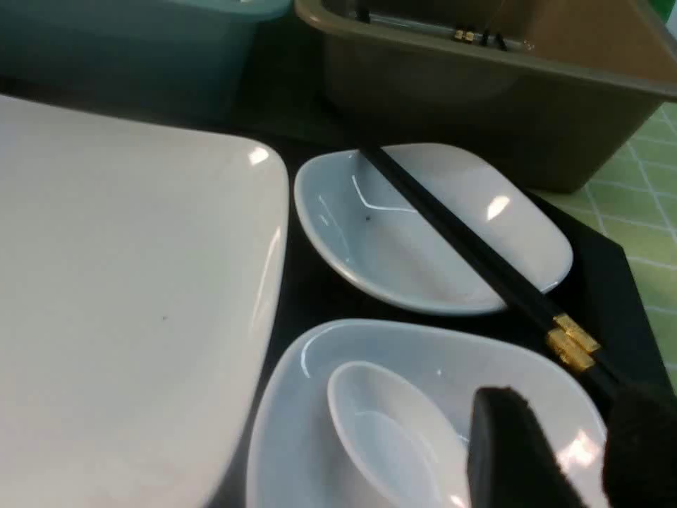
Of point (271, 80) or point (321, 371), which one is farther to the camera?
point (271, 80)

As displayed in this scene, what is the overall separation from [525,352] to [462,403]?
34 millimetres

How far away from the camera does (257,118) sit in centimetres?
42.9

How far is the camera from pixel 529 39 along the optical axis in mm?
599

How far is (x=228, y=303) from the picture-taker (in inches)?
11.32

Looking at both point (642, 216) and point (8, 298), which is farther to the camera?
point (642, 216)

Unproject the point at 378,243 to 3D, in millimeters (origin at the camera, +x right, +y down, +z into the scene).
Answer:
(22, -6, 347)

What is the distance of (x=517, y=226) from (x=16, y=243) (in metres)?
0.25

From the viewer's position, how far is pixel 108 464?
225 millimetres

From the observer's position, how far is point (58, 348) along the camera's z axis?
26.0 cm

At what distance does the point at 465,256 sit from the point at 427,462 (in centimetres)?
11.1

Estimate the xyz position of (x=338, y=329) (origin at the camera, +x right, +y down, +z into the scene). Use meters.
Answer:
(0.000, 0.030, 0.253)

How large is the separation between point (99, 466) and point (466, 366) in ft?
0.47

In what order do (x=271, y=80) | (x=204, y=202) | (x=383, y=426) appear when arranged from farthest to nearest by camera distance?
1. (x=271, y=80)
2. (x=204, y=202)
3. (x=383, y=426)

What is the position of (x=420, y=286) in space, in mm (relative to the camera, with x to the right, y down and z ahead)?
(42, 17, 330)

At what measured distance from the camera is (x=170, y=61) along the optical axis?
362 millimetres

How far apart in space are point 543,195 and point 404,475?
247mm

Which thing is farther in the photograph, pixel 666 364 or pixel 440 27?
pixel 440 27

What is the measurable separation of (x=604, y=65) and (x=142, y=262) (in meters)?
0.36

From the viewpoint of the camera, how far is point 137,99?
0.39 m

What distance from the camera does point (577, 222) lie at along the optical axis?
0.37 meters

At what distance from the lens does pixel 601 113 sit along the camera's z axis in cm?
35.6

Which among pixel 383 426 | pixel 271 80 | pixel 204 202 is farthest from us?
pixel 271 80
